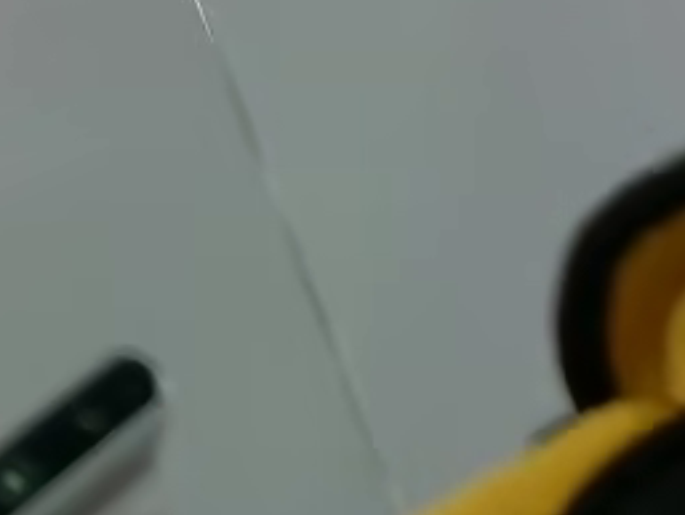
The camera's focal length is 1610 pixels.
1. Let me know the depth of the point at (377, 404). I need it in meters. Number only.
0.674
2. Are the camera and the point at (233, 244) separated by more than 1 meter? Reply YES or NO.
NO
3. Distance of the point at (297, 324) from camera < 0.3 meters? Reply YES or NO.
NO
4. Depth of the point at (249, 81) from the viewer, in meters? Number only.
0.732
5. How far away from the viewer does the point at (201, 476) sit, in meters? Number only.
0.659
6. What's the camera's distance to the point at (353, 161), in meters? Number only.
0.717
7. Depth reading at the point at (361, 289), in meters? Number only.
0.694
